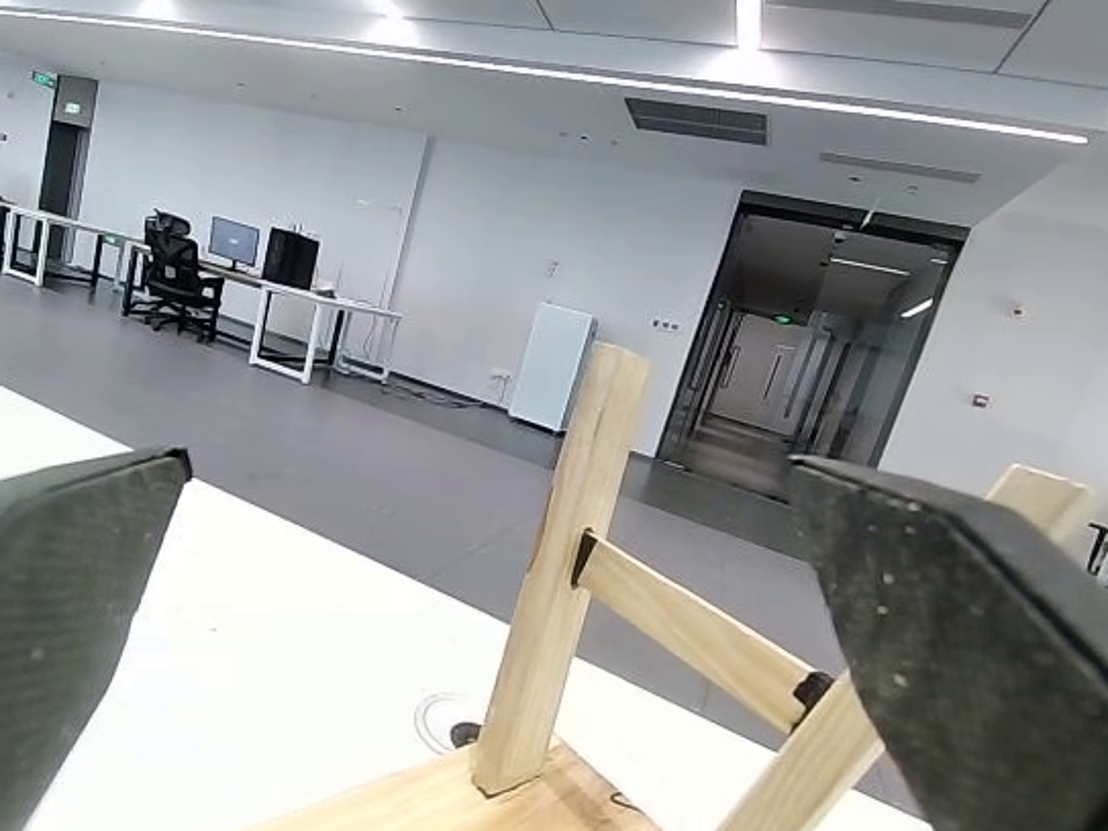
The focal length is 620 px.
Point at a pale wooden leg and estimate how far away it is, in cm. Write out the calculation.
Location: (509, 754)
Edge pixels: (498, 793), (626, 352)
Size in the image = √((626 − 498)² + (793 − 352)²) = 459 px
Actual size ≈ 21.3 cm
Depth = focal length × actual size / size in the image = 620 × 21.3 / 459 = 28.8 cm
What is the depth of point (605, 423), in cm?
28.0
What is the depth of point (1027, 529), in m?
0.061
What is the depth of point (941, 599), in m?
0.064
